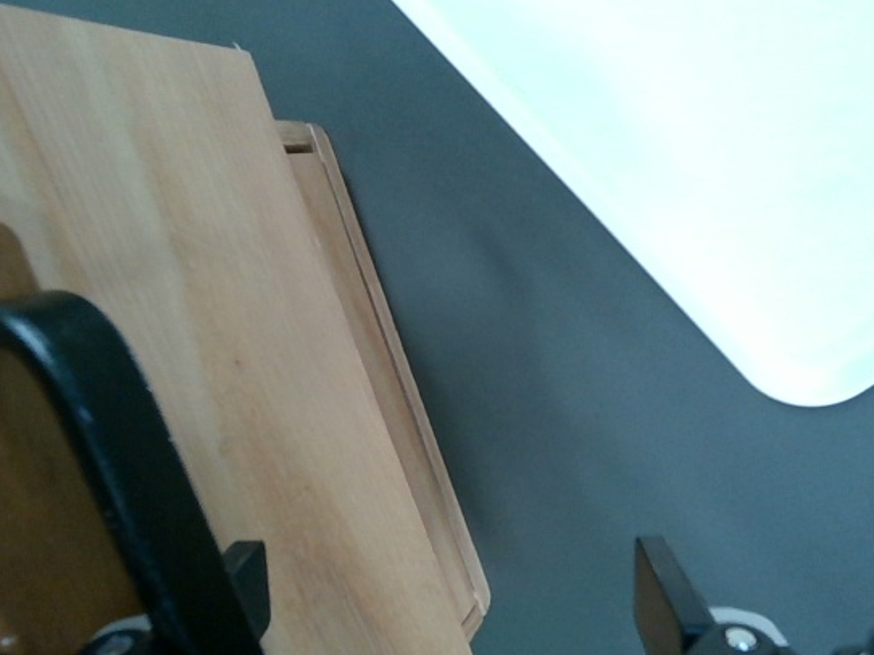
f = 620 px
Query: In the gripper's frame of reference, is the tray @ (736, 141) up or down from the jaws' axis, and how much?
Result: up 12.5cm
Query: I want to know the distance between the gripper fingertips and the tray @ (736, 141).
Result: 23.2cm
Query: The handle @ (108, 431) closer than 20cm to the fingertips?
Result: yes
